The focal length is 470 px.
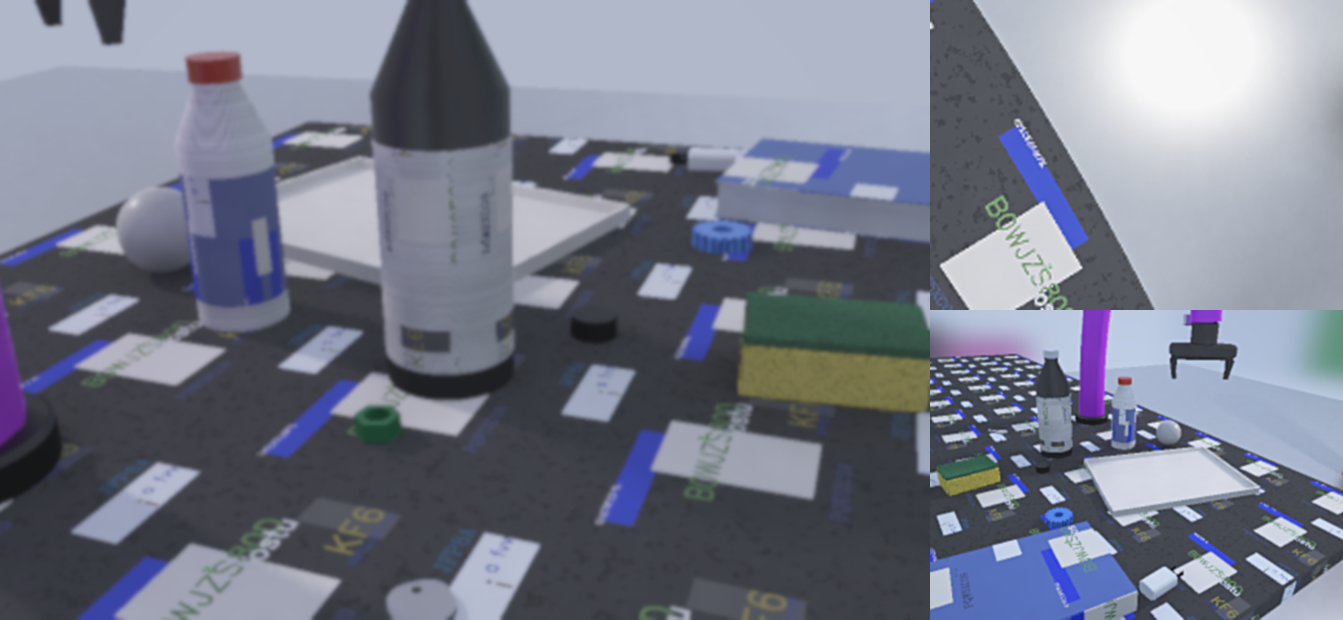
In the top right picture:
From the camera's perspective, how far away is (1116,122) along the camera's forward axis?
107.3cm

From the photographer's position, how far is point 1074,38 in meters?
1.031

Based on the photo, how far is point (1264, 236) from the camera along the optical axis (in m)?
1.246

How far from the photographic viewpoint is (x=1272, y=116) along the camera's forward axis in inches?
48.63

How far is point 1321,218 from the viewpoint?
132.3 cm

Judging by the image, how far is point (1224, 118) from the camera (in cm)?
118.0

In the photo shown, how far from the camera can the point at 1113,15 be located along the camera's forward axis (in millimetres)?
1063

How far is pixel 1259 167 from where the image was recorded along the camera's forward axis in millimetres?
1227

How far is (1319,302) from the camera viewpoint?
4.429ft
